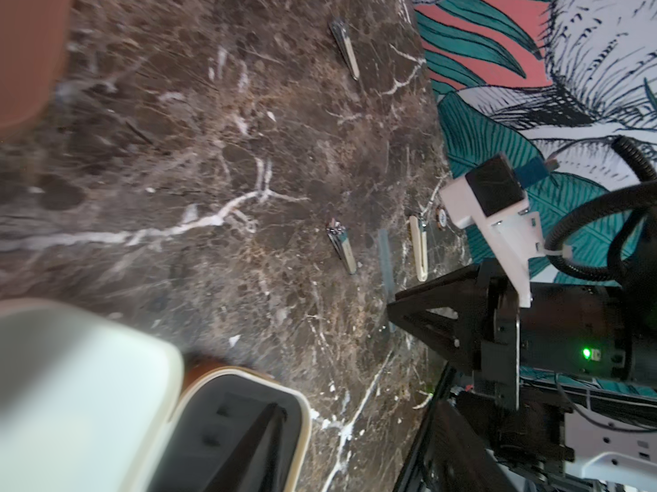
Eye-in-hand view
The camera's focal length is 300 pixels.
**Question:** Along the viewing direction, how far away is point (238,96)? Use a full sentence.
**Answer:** Point (238,96) sits 9.0 inches from the camera.

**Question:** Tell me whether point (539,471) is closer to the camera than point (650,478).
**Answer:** no

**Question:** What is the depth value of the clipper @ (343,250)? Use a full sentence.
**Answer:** The depth at the clipper @ (343,250) is 11.5 inches.

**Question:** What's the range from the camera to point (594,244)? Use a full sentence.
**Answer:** From the lens, point (594,244) is about 19.3 inches away.

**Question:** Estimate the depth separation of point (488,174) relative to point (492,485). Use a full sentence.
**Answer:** Measured from the camera, point (488,174) sits behind point (492,485) by 4.9 inches.

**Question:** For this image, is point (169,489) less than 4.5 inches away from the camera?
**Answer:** no

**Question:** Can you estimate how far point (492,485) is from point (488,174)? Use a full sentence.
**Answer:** The straight-line distance between point (488,174) and point (492,485) is 6.6 inches.

